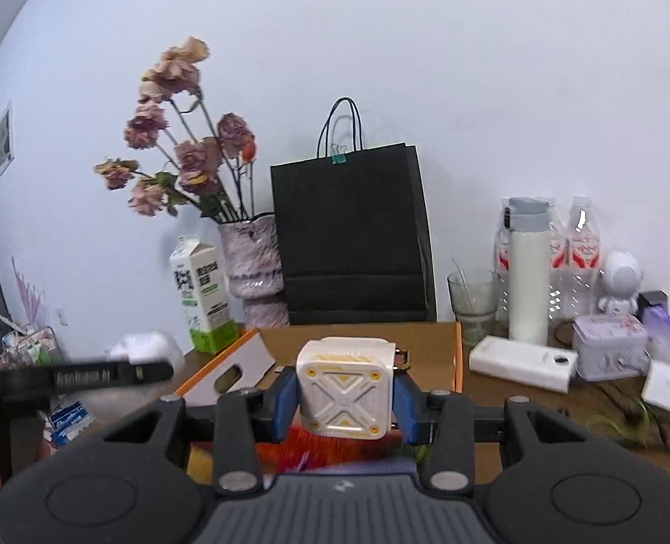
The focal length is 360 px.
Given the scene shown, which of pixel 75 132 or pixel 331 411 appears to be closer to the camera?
pixel 331 411

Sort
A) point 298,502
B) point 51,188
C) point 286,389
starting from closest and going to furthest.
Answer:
point 298,502 → point 286,389 → point 51,188

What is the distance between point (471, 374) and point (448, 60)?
512 mm

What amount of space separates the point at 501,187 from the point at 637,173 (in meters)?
0.267

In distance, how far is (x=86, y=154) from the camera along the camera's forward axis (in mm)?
935

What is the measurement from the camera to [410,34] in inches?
20.82

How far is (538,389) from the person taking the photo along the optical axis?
15.36 inches

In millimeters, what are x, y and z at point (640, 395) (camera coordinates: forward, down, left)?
(304, 147, -376)

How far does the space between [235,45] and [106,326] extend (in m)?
1.058

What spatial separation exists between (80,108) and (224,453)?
132.5 cm

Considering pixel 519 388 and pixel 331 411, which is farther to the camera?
pixel 519 388

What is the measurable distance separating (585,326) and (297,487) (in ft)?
1.615

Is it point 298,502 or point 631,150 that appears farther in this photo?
point 631,150

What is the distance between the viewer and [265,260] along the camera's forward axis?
0.651m

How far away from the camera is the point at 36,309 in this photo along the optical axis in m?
1.411

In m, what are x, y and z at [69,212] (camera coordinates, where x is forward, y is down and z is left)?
(1.053, -0.232, 0.978)

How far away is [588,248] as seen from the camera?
48.1 centimetres

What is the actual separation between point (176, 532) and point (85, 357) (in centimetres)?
170.2

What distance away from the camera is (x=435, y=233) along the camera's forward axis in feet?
2.056

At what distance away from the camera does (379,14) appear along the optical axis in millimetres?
534

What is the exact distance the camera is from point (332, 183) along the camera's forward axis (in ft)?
1.867

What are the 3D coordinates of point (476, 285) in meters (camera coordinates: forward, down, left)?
(0.511, 0.018, -0.211)

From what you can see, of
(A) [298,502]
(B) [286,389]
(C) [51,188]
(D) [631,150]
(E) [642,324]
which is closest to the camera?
(A) [298,502]
